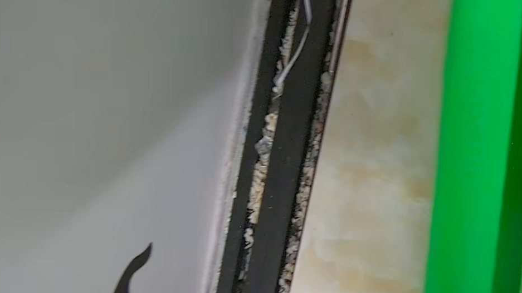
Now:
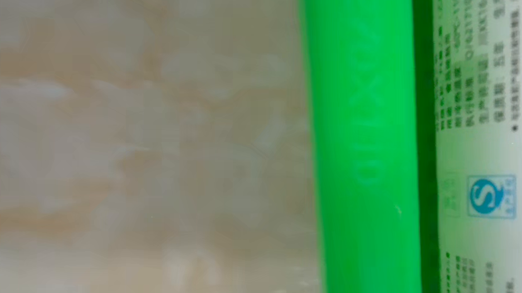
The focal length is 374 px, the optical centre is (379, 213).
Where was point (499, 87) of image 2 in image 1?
moved
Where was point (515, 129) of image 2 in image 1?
moved
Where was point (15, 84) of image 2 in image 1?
[428, 210]
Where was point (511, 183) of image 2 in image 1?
moved
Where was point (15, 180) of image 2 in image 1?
[410, 270]
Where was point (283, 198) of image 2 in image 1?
out of view
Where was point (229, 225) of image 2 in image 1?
out of view
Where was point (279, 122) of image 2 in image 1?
out of view
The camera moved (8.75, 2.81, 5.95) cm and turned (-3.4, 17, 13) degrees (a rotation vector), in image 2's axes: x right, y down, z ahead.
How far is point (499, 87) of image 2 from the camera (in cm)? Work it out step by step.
In image 1: it moved, so can't triangulate
Estimated depth ≈ 7.6 cm
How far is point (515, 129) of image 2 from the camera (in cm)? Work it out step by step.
In image 1: it moved, so can't triangulate
Estimated depth ≈ 7.6 cm
